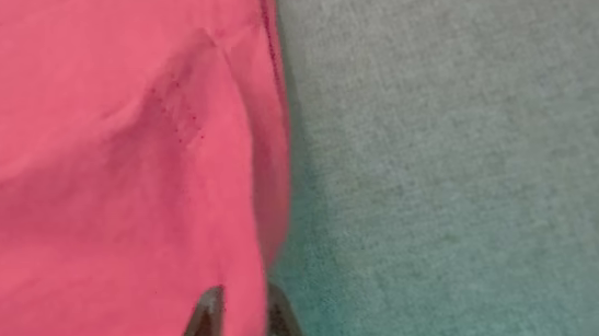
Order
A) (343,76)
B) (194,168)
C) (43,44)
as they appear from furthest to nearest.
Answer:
(43,44), (343,76), (194,168)

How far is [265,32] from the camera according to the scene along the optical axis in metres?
0.162

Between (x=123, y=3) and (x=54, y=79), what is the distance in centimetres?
3.3

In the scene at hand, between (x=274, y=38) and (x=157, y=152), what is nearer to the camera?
(x=157, y=152)

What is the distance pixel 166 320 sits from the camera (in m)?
0.118

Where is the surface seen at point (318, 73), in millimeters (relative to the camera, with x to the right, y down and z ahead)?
(5, -26, 158)

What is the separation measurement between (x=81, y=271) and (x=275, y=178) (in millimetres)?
53

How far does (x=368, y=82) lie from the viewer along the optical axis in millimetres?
154

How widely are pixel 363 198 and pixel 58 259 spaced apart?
0.255 feet

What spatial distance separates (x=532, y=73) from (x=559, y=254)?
0.047 m

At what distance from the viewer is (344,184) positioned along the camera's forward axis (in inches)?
5.61

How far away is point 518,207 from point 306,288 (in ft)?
0.173

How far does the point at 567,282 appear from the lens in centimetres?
12.2

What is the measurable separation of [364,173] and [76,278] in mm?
77

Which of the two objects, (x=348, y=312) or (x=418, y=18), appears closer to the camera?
(x=348, y=312)

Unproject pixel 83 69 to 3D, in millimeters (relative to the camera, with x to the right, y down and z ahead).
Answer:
(-67, -31, 169)

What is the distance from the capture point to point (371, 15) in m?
0.164

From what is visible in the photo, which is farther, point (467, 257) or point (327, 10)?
point (327, 10)

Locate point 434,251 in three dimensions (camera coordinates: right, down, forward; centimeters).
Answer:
(3.2, 2.0, 13.1)

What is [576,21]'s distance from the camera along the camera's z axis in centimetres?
15.0

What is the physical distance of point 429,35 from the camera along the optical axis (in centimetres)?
15.7

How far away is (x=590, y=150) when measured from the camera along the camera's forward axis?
0.134 metres

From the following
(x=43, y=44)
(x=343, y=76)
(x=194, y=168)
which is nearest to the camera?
(x=194, y=168)
